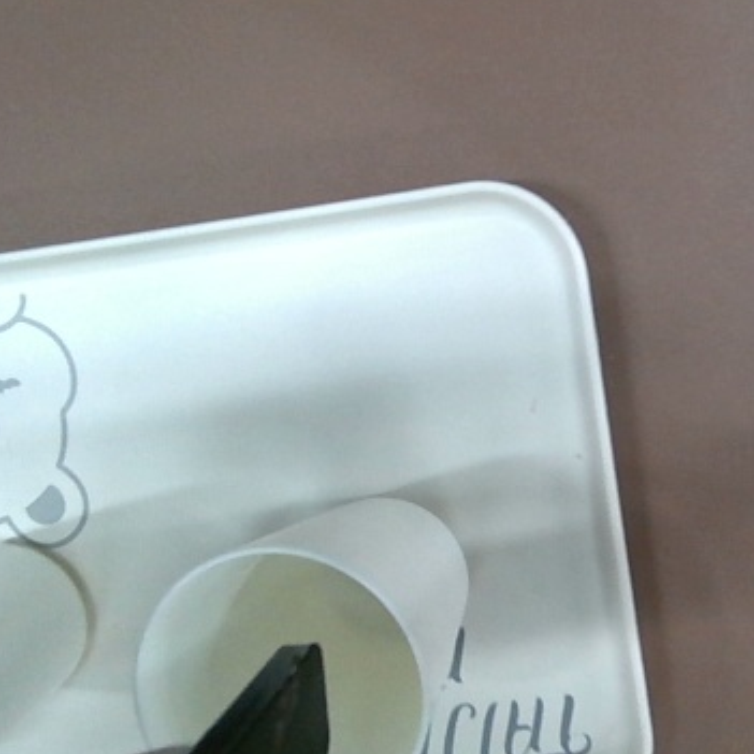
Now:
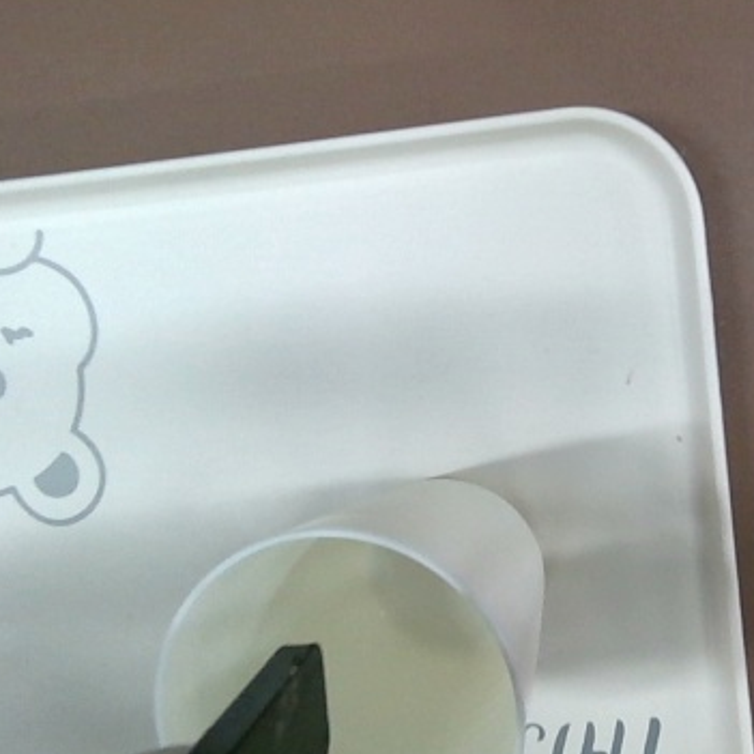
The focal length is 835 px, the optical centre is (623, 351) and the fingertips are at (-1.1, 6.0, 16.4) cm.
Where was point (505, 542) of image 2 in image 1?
[426, 550]
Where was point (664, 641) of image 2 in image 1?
[572, 626]
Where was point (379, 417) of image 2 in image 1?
[318, 447]
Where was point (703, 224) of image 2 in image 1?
[587, 277]
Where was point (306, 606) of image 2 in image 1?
[256, 612]
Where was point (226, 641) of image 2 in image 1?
[192, 645]
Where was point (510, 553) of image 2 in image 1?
[429, 557]
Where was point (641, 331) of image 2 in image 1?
[541, 367]
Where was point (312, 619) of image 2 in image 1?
[262, 623]
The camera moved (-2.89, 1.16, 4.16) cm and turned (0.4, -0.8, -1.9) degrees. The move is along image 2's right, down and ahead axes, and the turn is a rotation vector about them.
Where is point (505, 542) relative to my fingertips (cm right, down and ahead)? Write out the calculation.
Match in image 1: (426, 550)
Lens distortion: small
Corrected for the turn = (426, 550) rotated by (-0.4, 0.8, 1.9) degrees = (431, 549)
Shift in x = 431 - 505 = -74 px
Pixels from centre = 431 - 623 = -192 px
Depth = (focal length * move right - pixels from centre * move ahead) / shift = (835 * (-2.89) - (-192) * 4.16) / (-74) = (-2413.15 - (-798.72)) / (-74) = -1614.43 / (-74) = 21.8 cm
Right of the camera = (x - centre x) * depth / focal length = (505 - 623) * 21.8 / 835 = -3.1 cm
Down from the camera = (y - centre y) * depth / focal length = (542 - 351) * 21.8 / 835 = 5.0 cm
Offset = (right, down, depth) - fingertips = (-3.1, 5.0, 21.8) - (-1.1, 6.0, 16.4) = (-2.0, -1.0, 5.4) cm
Between the fingers? no
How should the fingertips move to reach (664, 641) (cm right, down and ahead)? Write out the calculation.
Match in image 1: (572, 626)
Lens distortion: small
Corrected for the turn = (572, 626) rotated by (-0.4, 0.8, 1.9) degrees = (574, 631)
Shift in x = 574 - 664 = -90 px
Pixels from centre = 574 - 623 = -49 px
Depth = (focal length * move right - pixels from centre * move ahead) / shift = (835 * (-2.89) - (-49) * 4.16) / (-90) = (-2413.15 - (-203.84)) / (-90) = -2209.31 / (-90) = 24.5 cm
Right of the camera = (x - centre x) * depth / focal length = (664 - 623) * 24.5 / 835 = 1.2 cm
Down from the camera = (y - centre y) * depth / focal length = (641 - 351) * 24.5 / 835 = 8.5 cm
Offset = (right, down, depth) - fingertips = (1.2, 8.5, 24.5) - (-1.1, 6.0, 16.4) = (2.3, 2.5, 8.1) cm
Between the fingers? no
